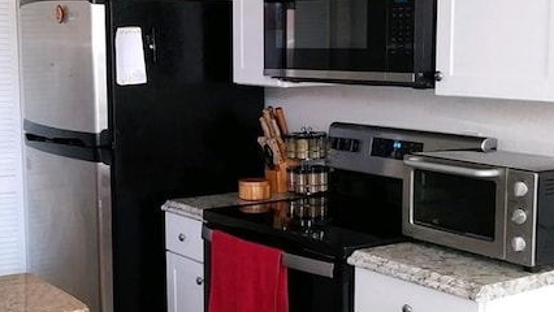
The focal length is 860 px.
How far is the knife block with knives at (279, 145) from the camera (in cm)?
335.7
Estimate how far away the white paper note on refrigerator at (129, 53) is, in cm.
324.6
